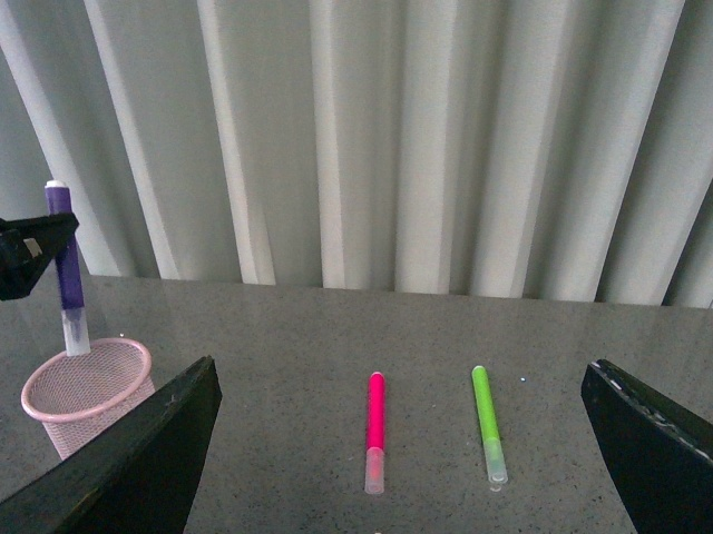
Point (111, 369) has a depth from the camera of 39 centimetres.
Comparing point (478, 258) with the green pen at (482, 417), the nearer to the camera is the green pen at (482, 417).
The real-world distance between the green pen at (482, 417) and point (591, 81) is approximately 41 centimetres.
The distance separating point (111, 369) and point (515, 439) is roughly 37 centimetres.
Seen from the camera, point (177, 104) lies at a depth of 57 centimetres.
Behind point (191, 441), at a greater camera distance, sits point (305, 463), by 30 centimetres.
Point (515, 439) lies at roughly 41 centimetres from the camera.
